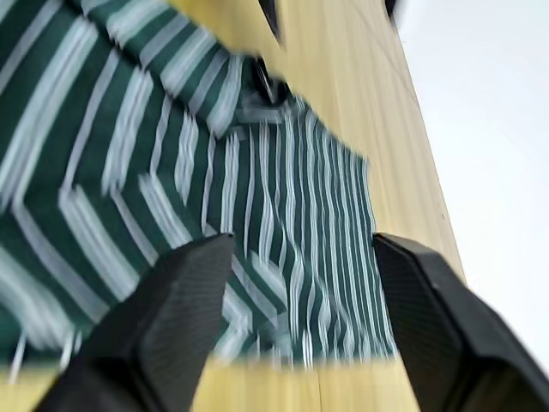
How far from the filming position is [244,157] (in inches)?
9.22

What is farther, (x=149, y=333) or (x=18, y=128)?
(x=18, y=128)

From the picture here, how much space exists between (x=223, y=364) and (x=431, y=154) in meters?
0.81

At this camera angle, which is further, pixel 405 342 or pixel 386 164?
pixel 386 164

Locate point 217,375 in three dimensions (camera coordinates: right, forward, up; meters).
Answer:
(-0.040, 0.170, -0.101)

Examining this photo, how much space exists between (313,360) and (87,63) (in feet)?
0.91

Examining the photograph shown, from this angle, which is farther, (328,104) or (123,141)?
(328,104)

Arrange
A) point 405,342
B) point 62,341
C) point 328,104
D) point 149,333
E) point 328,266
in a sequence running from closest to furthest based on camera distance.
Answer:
point 149,333
point 405,342
point 62,341
point 328,266
point 328,104

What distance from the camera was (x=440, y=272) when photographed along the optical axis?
2.58 inches

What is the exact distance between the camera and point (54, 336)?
0.12m

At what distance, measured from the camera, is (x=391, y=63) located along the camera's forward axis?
0.70 m

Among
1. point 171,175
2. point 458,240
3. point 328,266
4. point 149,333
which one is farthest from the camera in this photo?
point 458,240

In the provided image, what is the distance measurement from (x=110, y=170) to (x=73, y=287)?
6.7 cm

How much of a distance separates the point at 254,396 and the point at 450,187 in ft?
2.42

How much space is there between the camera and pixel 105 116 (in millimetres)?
158

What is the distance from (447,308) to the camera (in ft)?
0.19

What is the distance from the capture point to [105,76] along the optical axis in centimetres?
16.3

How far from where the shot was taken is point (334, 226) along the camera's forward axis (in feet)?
1.08

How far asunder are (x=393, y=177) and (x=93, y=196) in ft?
1.67

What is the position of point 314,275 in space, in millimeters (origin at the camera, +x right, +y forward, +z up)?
(38, 270, -57)

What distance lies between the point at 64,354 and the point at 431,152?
2.873 feet

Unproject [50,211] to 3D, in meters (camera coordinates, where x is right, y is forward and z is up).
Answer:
(-0.113, 0.128, 0.004)

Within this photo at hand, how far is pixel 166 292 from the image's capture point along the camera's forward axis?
0.200 feet
